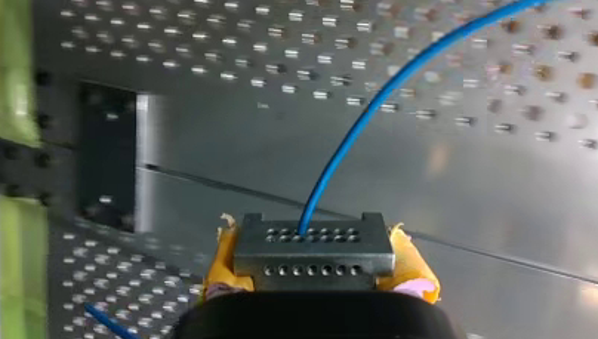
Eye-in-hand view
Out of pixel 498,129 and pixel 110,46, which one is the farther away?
Pixel 110,46.
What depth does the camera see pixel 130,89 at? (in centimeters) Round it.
30 centimetres.
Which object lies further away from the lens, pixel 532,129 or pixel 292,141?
Pixel 292,141.
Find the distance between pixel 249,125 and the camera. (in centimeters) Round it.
28 centimetres.
